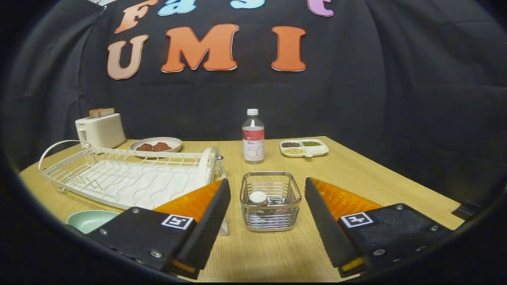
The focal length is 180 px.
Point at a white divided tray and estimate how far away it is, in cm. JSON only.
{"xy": [303, 151], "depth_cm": 55.3}
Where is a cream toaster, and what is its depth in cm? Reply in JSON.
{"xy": [111, 134], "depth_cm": 51.9}
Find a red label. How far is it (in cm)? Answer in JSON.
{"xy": [250, 135], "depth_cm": 47.3}
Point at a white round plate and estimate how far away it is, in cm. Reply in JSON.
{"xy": [170, 142], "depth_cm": 63.3}
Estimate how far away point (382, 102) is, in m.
0.782
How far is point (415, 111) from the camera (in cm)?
61.2
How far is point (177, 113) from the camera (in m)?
0.725
